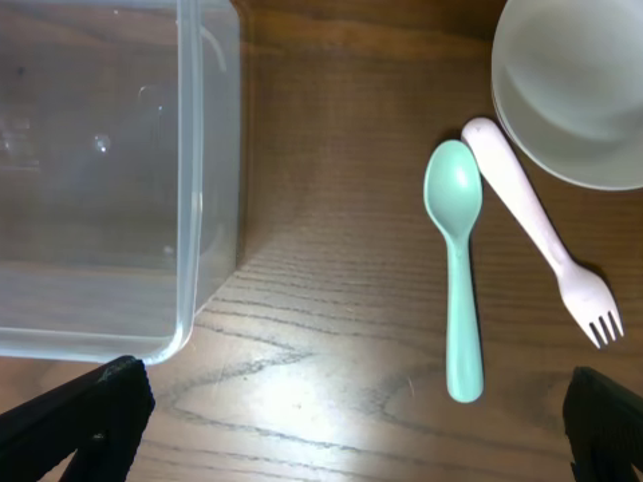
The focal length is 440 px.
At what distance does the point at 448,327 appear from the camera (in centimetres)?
26.5

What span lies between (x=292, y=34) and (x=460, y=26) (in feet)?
0.312

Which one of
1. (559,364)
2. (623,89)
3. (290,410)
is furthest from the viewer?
(290,410)

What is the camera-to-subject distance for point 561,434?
26.7 centimetres

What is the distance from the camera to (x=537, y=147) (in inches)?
8.95

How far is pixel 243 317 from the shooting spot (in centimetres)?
28.3

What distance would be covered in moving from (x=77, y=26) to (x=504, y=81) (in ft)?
0.824

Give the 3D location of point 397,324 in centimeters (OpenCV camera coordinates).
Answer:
(4.8, 5.2, 27.0)

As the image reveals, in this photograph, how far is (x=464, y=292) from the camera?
0.259 meters

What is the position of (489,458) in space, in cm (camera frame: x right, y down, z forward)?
(11.0, 14.2, 27.6)

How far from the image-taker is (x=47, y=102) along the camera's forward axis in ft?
0.904

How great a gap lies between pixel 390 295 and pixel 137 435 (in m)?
0.191

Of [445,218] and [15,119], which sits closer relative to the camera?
[445,218]

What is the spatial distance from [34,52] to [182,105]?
97 millimetres

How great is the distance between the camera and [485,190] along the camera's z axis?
250mm

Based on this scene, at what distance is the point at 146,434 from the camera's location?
1.003ft

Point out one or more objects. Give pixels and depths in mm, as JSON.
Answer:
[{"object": "white bowl", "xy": [623, 81], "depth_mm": 230}, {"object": "pink fork", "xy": [543, 228], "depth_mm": 247}, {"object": "teal spoon", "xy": [458, 269], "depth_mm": 257}]

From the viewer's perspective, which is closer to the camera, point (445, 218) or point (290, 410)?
point (445, 218)
